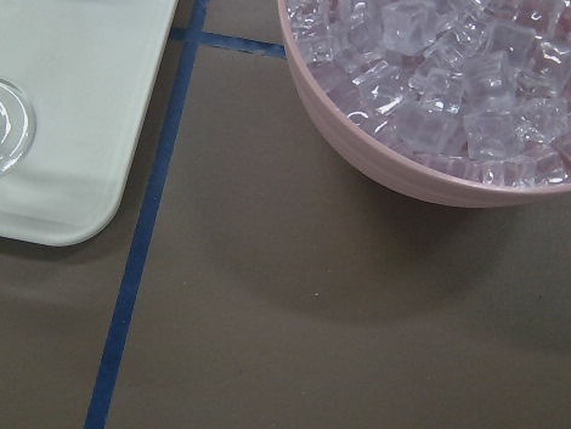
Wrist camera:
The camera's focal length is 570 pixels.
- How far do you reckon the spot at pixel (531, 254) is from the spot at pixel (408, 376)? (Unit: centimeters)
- Straight line: 10 cm.
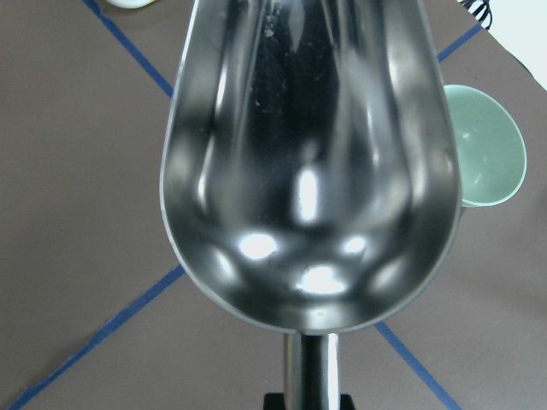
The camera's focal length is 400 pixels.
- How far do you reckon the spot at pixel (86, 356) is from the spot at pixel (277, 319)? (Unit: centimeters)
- Straight line: 27 cm.
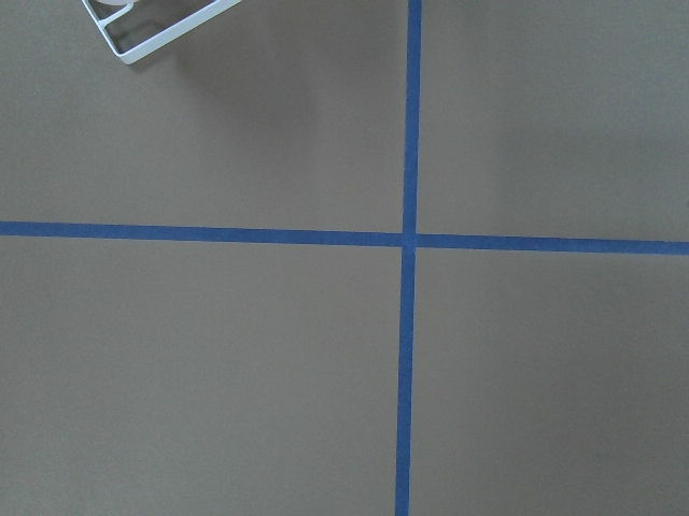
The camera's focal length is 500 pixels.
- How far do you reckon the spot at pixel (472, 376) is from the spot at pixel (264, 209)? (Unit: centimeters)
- Straight line: 19 cm.
